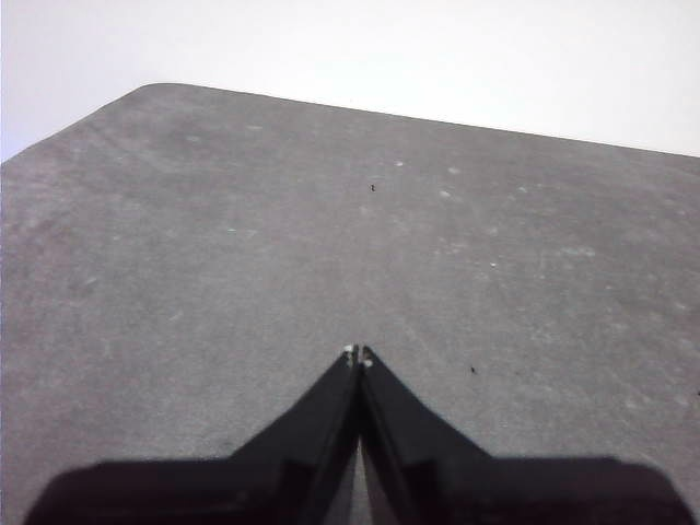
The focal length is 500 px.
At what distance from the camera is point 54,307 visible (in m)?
0.308

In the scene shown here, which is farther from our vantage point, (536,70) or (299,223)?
(536,70)

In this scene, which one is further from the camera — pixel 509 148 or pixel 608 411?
pixel 509 148

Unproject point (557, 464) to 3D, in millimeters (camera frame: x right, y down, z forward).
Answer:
(23, 23, 57)

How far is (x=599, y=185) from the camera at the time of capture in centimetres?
60.2

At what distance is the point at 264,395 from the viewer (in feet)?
0.883

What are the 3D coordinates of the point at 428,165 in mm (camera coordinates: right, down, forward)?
(83, -115, 587)

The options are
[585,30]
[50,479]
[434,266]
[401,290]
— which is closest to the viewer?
[50,479]

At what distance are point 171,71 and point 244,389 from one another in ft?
1.988

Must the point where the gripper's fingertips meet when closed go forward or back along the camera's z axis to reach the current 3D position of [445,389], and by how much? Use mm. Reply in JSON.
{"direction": "forward", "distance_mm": 156}

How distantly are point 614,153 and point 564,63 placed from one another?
0.146 meters

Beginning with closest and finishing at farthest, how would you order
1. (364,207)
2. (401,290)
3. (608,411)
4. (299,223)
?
(608,411), (401,290), (299,223), (364,207)

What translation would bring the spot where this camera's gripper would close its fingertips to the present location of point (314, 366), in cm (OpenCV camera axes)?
(-2.6, 3.4, 15.8)

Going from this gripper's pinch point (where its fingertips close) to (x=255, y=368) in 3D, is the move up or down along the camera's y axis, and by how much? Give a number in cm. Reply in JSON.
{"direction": "down", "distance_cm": 3.3}

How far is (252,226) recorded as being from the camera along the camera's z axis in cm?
41.7

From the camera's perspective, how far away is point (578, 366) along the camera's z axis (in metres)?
0.320

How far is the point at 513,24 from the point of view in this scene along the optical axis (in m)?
0.663

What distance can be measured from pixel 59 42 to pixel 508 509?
85.9 cm

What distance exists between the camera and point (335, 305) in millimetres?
342

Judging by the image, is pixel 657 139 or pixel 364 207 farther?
pixel 657 139

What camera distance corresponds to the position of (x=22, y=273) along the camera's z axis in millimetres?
331

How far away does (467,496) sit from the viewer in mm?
53

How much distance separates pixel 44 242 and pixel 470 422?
0.321 metres

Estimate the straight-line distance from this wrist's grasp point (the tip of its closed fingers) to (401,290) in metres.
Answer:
0.236

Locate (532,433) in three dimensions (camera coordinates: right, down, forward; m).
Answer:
(0.094, 0.092, 0.270)

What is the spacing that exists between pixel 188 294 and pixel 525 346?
0.745 feet

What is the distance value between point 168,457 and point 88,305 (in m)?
0.131
